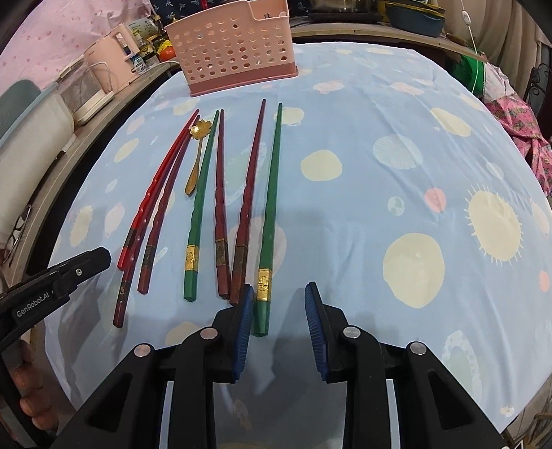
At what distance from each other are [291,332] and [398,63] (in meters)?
0.465

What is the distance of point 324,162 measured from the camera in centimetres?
17.5

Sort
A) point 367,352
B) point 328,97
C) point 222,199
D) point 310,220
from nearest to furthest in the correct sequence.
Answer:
point 367,352 < point 310,220 < point 222,199 < point 328,97

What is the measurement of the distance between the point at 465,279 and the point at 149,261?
23.2 cm

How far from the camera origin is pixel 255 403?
0.094 metres

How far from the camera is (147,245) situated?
6.48 inches

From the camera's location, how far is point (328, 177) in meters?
0.166

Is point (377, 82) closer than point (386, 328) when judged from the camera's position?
No

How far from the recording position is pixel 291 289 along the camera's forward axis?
0.418ft

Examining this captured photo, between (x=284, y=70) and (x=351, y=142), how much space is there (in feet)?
0.679

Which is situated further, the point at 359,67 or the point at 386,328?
the point at 359,67

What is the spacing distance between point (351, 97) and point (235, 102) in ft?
0.496

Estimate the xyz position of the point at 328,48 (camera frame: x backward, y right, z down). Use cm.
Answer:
(-37.1, 11.3, -39.1)

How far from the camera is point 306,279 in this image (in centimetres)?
12.9

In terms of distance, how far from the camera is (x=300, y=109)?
225 mm

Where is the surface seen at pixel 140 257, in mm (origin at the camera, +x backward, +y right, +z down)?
(-163, -115, 26)

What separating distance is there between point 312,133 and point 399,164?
85mm

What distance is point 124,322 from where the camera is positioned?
136mm

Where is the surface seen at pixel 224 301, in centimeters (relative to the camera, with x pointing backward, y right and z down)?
(-13.1, -3.2, 4.8)

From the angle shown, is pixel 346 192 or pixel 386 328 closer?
pixel 386 328

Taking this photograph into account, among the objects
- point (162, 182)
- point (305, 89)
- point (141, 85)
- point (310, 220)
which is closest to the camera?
point (310, 220)

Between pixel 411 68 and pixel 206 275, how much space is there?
0.454m

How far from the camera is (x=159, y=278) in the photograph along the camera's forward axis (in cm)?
15.0
